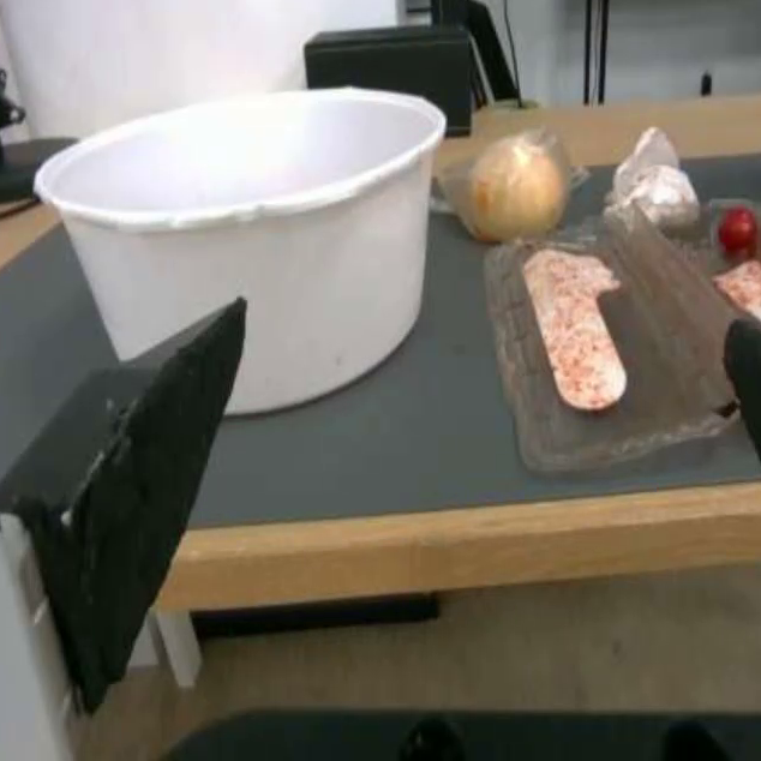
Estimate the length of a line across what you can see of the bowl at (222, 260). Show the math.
Physical span ~ 17.5 cm
Endpoints: (93, 294), (430, 206)
Apparent span = sqrt((430 - 93)**2 + (294 - 206)**2) = 348 px
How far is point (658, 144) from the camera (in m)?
0.453
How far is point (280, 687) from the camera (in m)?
1.074
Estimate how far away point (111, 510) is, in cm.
7.7
